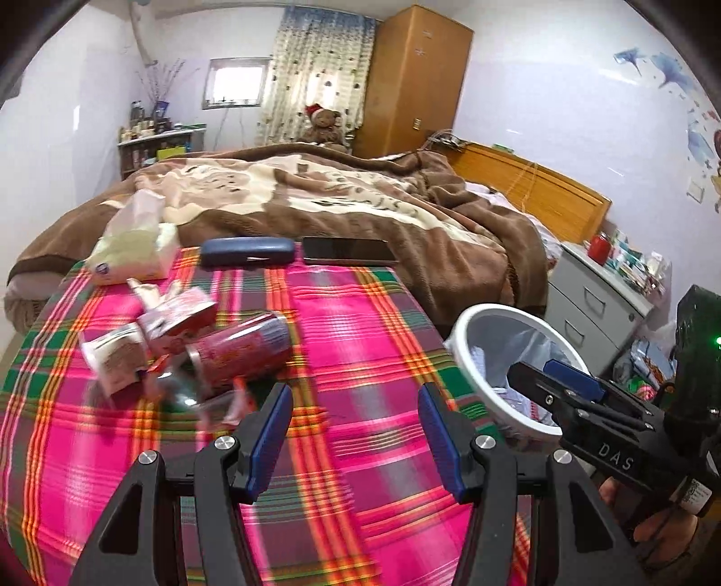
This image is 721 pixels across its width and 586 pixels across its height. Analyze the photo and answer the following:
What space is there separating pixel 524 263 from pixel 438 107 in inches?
66.09

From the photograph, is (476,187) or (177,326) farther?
(476,187)

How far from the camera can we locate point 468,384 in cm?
27.6

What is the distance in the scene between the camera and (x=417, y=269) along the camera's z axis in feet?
2.240

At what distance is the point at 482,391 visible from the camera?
0.263 meters

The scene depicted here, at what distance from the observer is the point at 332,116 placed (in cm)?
203.1

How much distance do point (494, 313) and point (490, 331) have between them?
0.030 m

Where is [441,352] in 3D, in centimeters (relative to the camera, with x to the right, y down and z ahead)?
(9.6, 4.1, 30.8)

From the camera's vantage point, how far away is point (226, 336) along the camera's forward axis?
0.203 meters

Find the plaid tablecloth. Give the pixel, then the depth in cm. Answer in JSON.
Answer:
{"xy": [352, 325], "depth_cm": 31.7}

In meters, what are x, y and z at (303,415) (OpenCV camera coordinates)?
(-0.045, 0.082, 0.218)

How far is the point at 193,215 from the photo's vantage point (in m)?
0.600

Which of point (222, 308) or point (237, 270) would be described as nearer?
point (222, 308)

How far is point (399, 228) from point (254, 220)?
370 millimetres

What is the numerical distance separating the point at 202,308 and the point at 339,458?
0.174 meters

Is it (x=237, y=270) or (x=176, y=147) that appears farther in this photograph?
(x=176, y=147)

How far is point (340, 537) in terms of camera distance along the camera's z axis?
143 millimetres

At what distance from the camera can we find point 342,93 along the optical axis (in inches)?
76.55
